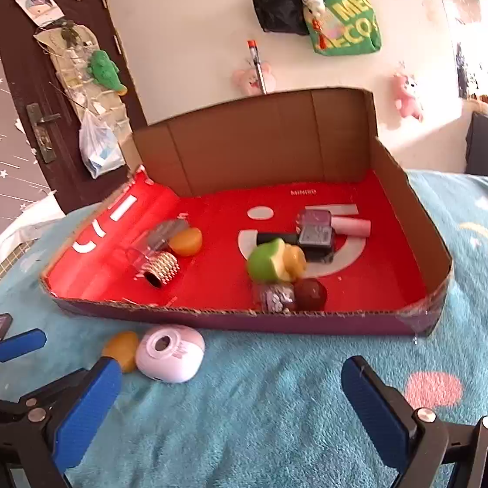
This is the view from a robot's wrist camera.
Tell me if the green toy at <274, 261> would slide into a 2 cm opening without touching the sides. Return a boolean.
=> false
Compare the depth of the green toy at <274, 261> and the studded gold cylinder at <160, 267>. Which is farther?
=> the studded gold cylinder
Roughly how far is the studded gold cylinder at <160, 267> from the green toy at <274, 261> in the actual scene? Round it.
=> about 11 cm
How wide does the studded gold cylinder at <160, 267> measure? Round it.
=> about 4 cm
